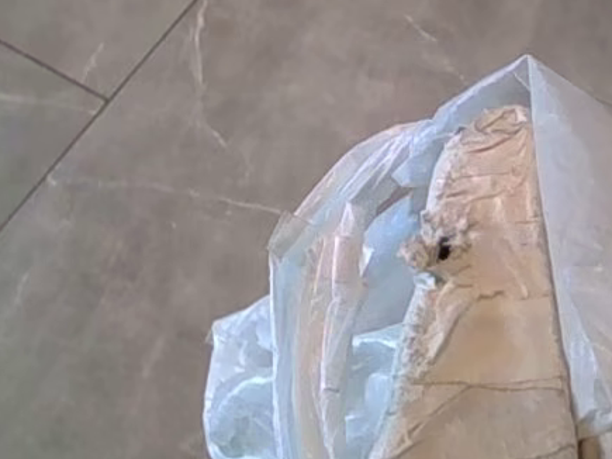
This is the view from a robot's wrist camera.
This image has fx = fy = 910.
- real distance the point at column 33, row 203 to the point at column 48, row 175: 3 cm
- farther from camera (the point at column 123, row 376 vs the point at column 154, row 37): the point at column 154, row 37
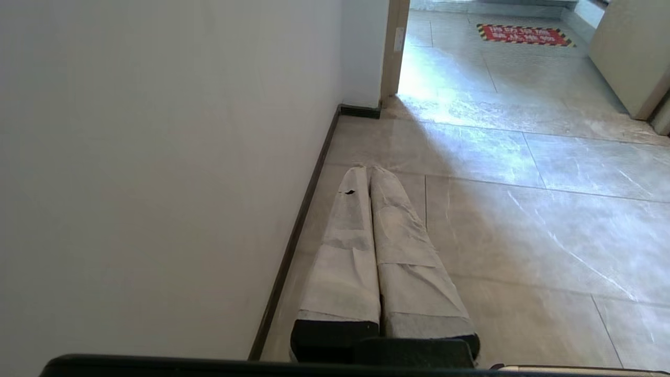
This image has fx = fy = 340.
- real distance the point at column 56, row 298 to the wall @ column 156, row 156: 15 cm
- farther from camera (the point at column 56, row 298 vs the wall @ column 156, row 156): the wall @ column 156, row 156
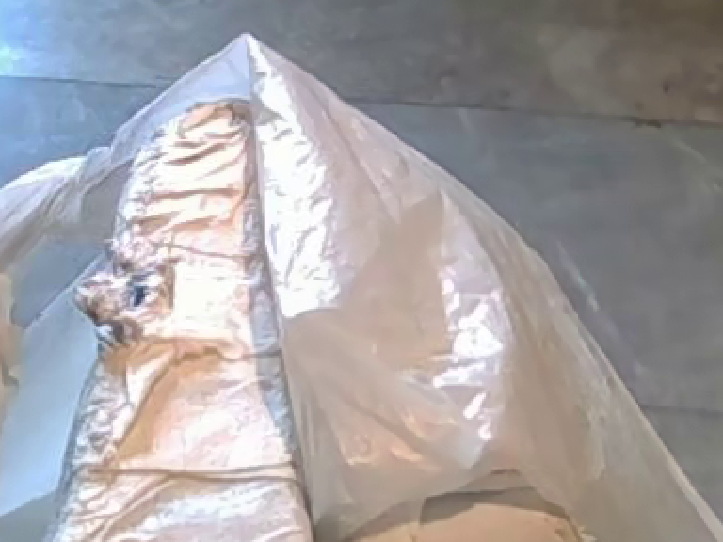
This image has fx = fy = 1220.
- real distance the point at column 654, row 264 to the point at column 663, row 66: 30 cm
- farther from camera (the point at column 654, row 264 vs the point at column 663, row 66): the point at column 663, row 66
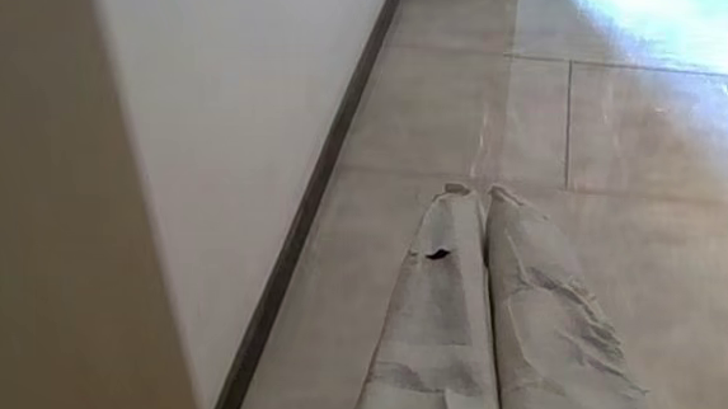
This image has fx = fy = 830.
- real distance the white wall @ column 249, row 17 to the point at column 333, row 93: 41 cm
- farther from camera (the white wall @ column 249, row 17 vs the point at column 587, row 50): the point at column 587, row 50
